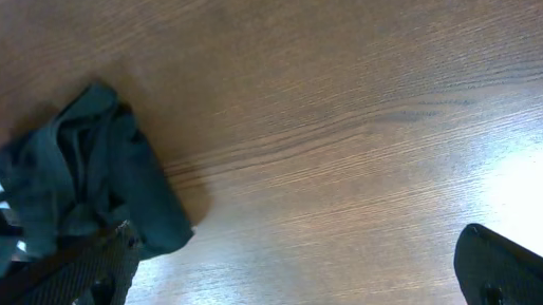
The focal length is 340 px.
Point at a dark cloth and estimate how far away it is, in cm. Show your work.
Position in the image: (79, 173)
Edges: (25, 242), (154, 154)
Size in pixels = √((154 − 25)² + (242 − 154)²) = 156 px
Real size ≈ 16.0 cm
Depth = focal length × real size ÷ size in pixels = 340 × 16.0 ÷ 156 = 34.9 cm
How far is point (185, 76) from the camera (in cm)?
36.4
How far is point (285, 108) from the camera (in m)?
0.35
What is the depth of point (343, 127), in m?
0.34
